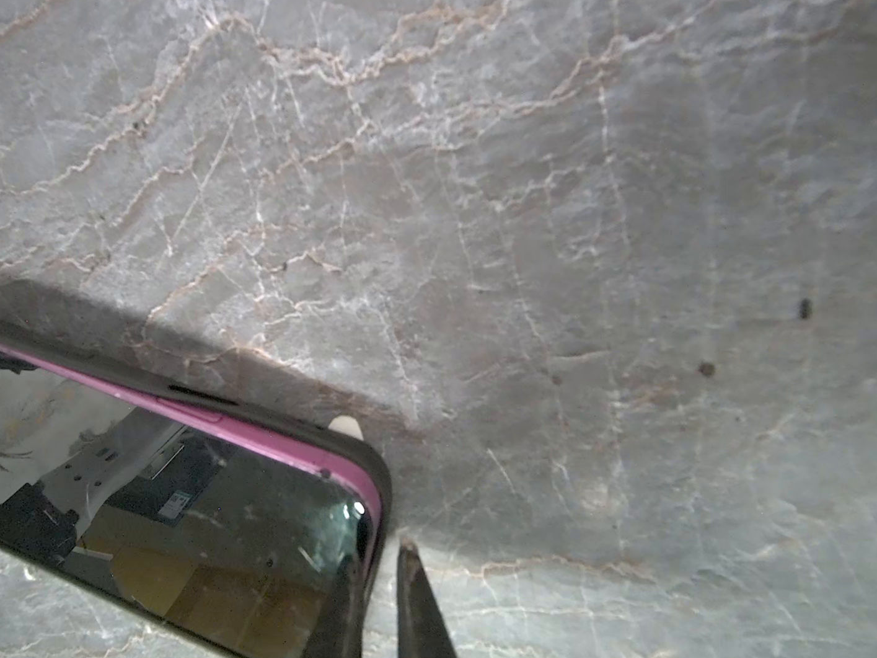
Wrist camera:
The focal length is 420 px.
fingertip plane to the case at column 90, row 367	3.4 centimeters
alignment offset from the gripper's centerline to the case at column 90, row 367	Left by 7.4 centimeters, up by 3.2 centimeters
